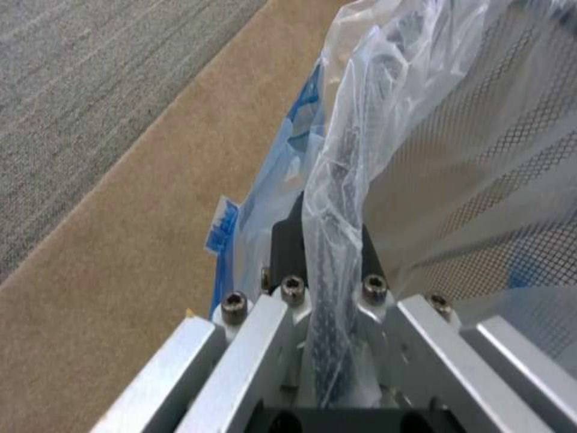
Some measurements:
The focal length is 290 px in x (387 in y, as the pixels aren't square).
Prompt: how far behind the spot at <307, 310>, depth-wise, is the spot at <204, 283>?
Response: about 0.368 meters

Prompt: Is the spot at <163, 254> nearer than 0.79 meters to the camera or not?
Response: yes

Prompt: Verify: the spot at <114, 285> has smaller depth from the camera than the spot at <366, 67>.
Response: no

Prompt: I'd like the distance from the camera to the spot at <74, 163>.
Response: about 0.475 meters

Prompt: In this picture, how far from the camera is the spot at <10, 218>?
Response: about 0.416 meters

